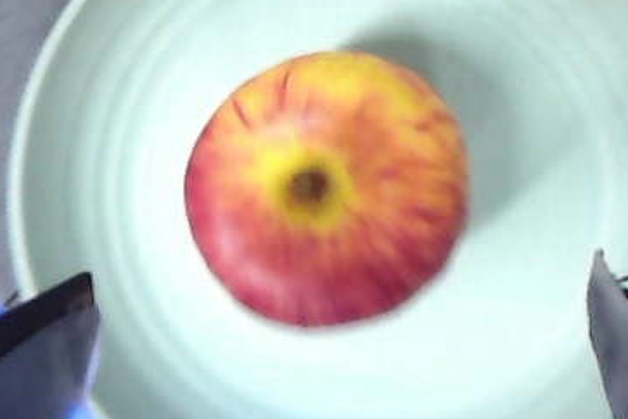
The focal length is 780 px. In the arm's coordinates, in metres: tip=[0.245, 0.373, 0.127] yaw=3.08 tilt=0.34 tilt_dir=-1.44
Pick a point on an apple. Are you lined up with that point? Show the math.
Apple: pixel (327, 186)
Going straight down, the gripper lands at: (360, 251)
Gap right in the image ≈ -0.008 m
Gap up in the image ≈ 0.015 m
Image right, in the arm's axes = (cos(yaw), sin(yaw)) = (cos(3.08), sin(3.08)) = (-0.998, 0.062)
Image up, in the arm's axes = (-sin(yaw), cos(yaw)) = (-0.062, -0.998)
Move = gap right · image right + gap up · image up = -0.008 · (-0.998, 0.062) + 0.015 · (-0.062, -0.998) = (0.007, -0.015) m
Goal = tip + move = (0.245, 0.373) + (0.007, -0.015) = (0.252, 0.358) m
Distance to move = √(0.007² + (-0.015)²) = 0.017 m
Lined up (within 0.02 m)? 0.017 < 0.02, so yes
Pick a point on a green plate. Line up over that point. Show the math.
Green plate: pixel (128, 130)
Going straight down, the gripper lands at: (360, 251)
Gap right in the image ≈ -0.074 m
Gap up in the image ≈ 0.025 m
Image right, in the arm's axes = (cos(yaw), sin(yaw)) = (cos(3.08), sin(3.08)) = (-0.998, 0.062)
Image up, in the arm's axes = (-sin(yaw), cos(yaw)) = (-0.062, -0.998)
Move = gap right · image right + gap up · image up = -0.074 · (-0.998, 0.062) + 0.025 · (-0.062, -0.998) = (0.072, -0.030) m
Goal = tip + move = (0.245, 0.373) + (0.072, -0.030) = (0.317, 0.343) m
Distance to move = √(0.072² + (-0.030)²) = 0.078 m
Lined up already (within 0.02 m)? 0.078 ≥ 0.02, so no
